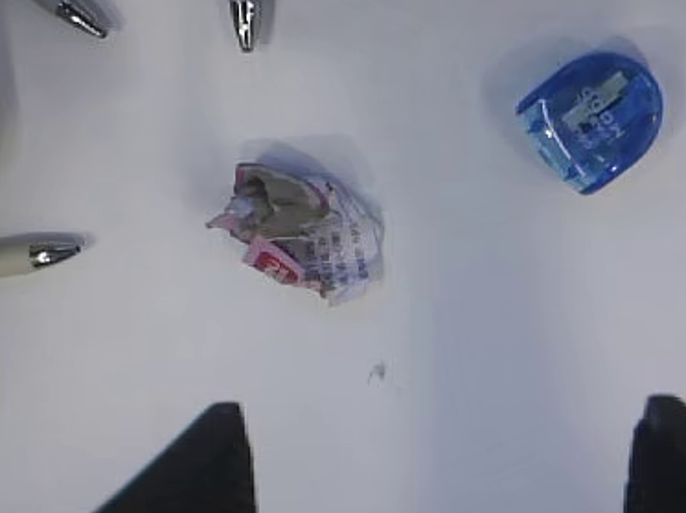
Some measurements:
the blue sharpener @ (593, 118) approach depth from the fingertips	157 millimetres
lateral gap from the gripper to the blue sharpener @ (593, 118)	50 millimetres right
